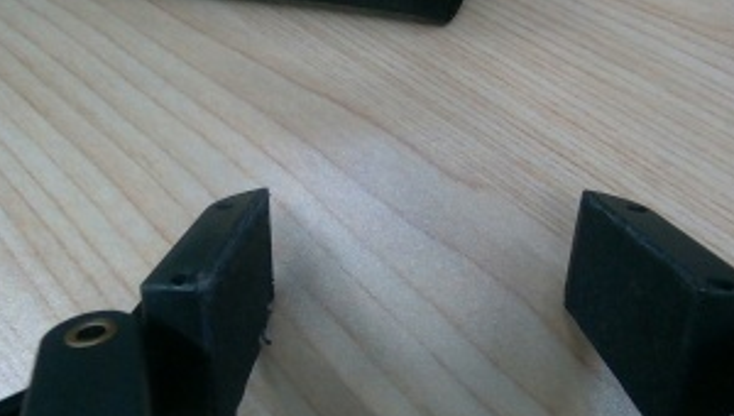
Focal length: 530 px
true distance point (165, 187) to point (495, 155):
75 millimeters
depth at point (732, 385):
64 millimeters
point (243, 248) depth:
75 millimeters
